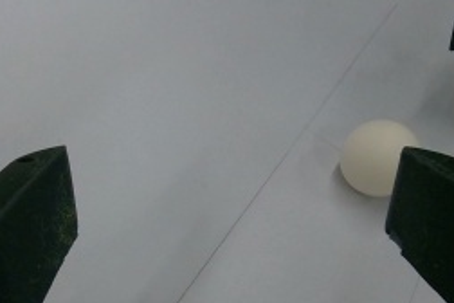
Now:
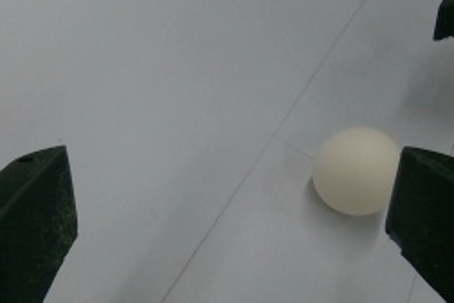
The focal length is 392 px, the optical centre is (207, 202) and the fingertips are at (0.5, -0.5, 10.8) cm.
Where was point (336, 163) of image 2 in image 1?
[361, 150]
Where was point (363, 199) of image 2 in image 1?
[384, 182]
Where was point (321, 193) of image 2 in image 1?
[347, 178]
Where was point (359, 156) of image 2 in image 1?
[382, 143]
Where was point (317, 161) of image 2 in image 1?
[344, 150]
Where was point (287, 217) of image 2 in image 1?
[316, 197]
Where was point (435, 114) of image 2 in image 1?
[449, 118]
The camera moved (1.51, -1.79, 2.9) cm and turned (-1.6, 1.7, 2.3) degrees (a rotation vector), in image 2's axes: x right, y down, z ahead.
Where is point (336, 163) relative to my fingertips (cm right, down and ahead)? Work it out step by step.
In image 1: (361, 150)
Lens distortion: small
With the camera's turn undone = (361, 150) rotated by (1.6, -1.7, -2.3) degrees = (346, 134)
Shift in y = 134 - 163 = -29 px
Pixels from centre = 134 - 202 = -68 px
Depth = (focal length × move down - pixels from centre × move ahead) / shift = (392 × (-1.79) - (-68) × 2.9) / (-29) = (-701.68 - (-197.2)) / (-29) = -504.48 / (-29) = 17.4 cm
Right of the camera = (x - centre x) × depth / focal length = (336 - 207) × 17.4 / 392 = 5.7 cm
Down from the camera = (y - centre y) × depth / focal length = (163 - 202) × 17.4 / 392 = -1.7 cm
Offset = (right, down, depth) - fingertips = (5.7, -1.7, 17.4) - (0.5, -0.5, 10.8) = (5.2, -1.2, 6.6) cm
Between the fingers? no
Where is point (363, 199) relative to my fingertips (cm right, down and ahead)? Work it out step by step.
In image 1: (384, 182)
Lens distortion: small
With the camera's turn undone = (384, 182) rotated by (1.6, -1.7, -2.3) degrees = (369, 165)
Shift in y = 165 - 199 = -34 px
Pixels from centre = 165 - 202 = -37 px
Depth = (focal length × move down - pixels from centre × move ahead) / shift = (392 × (-1.79) - (-37) × 2.9) / (-34) = (-701.68 - (-107.3)) / (-34) = -594.38 / (-34) = 17.5 cm
Right of the camera = (x - centre x) × depth / focal length = (363 - 207) × 17.5 / 392 = 7.0 cm
Down from the camera = (y - centre y) × depth / focal length = (199 - 202) × 17.5 / 392 = -0.1 cm
Offset = (right, down, depth) - fingertips = (7.0, -0.1, 17.5) - (0.5, -0.5, 10.8) = (6.5, 0.4, 6.7) cm
Between the fingers? no
